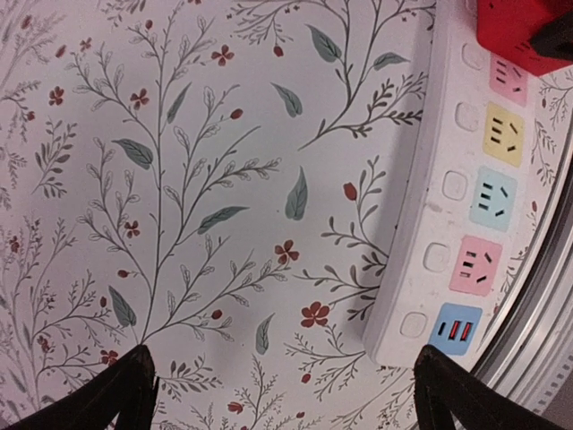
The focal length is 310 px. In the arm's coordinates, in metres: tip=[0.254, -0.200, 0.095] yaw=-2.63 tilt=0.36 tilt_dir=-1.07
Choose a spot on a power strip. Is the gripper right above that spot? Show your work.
Power strip: at (458, 224)
Spot straight below the gripper: (283, 283)
Offset right in the image ≈ 0.100 m
Offset up in the image ≈ 0.040 m
Image right, in the arm's axes = (cos(yaw), sin(yaw)) = (cos(-2.63), sin(-2.63)) = (-0.872, -0.490)
Image up, in the arm's axes = (-sin(yaw), cos(yaw)) = (0.490, -0.872)
Move = offset right × image right + offset up × image up = 0.100 × (-0.872, -0.490) + 0.040 × (0.490, -0.872) = (-0.068, -0.084) m
Target = tip + move = (0.254, -0.200) + (-0.068, -0.084) = (0.186, -0.284) m
Length of the move = √((-0.068)² + (-0.084)²) = 0.108 m
Lined up (within 0.02 m)? 0.108 ≥ 0.02, so no
